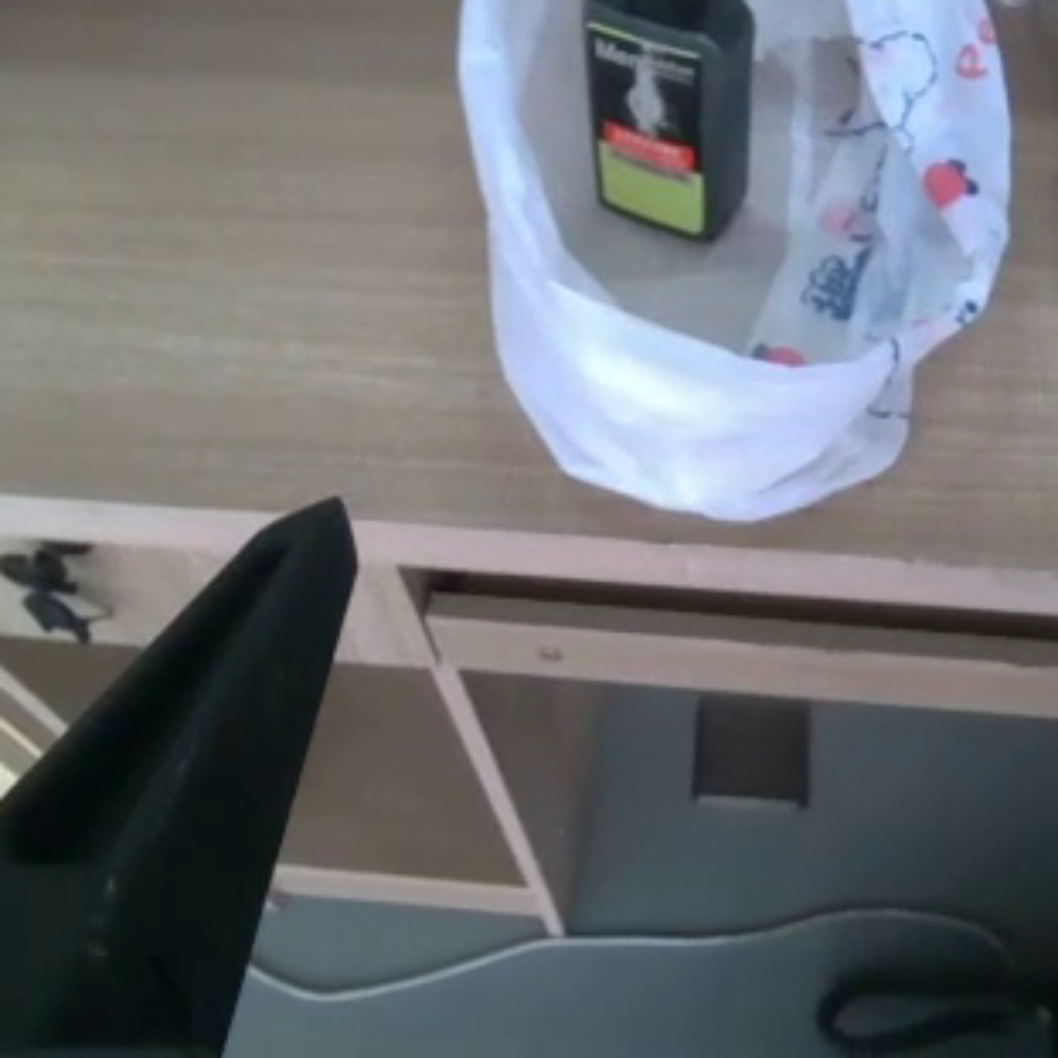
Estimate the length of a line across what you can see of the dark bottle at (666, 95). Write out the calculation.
True size ≈ 6.4 cm
Endpoints: (590, 95), (750, 95)
Apparent size = 750 − 590 = 160 px
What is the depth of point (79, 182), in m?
0.521
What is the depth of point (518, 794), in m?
0.754
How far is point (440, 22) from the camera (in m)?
0.591
